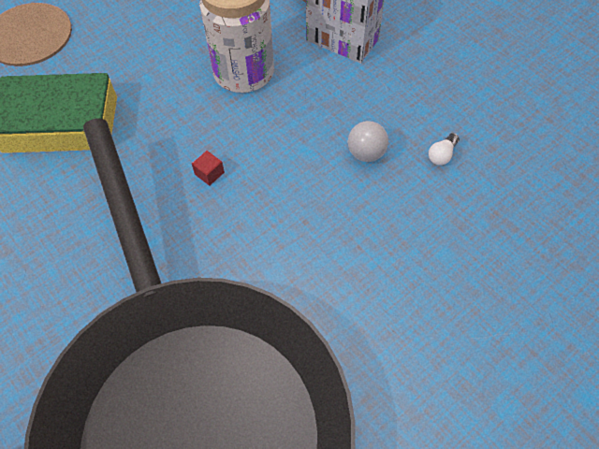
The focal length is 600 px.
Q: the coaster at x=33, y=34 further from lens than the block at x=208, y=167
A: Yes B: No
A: A
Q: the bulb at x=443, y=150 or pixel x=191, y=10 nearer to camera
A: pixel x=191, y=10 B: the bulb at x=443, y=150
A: B
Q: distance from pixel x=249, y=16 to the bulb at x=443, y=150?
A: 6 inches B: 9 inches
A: B
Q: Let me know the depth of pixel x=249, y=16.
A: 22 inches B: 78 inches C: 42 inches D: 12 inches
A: A
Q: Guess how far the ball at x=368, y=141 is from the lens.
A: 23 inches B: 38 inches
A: A
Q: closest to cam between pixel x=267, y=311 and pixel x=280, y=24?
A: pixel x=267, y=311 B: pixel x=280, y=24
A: A
